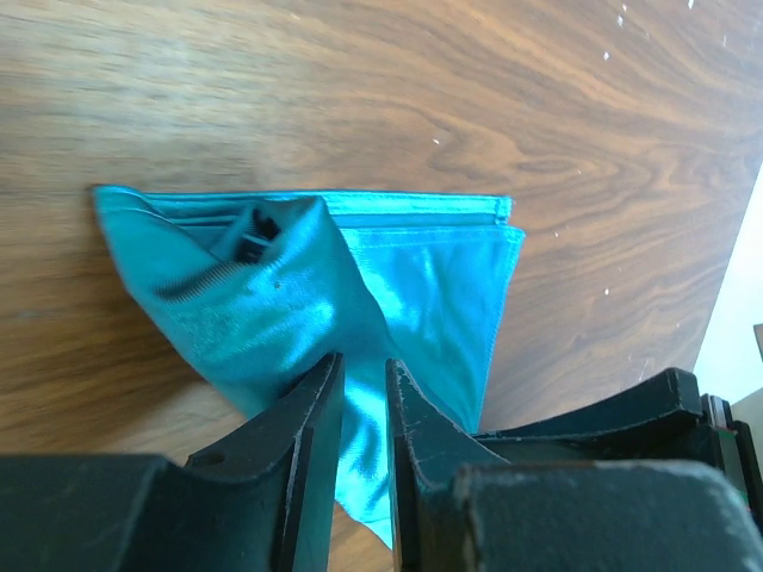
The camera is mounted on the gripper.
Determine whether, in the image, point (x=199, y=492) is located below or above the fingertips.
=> below
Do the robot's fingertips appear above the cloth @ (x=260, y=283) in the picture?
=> no
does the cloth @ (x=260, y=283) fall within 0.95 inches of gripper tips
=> no
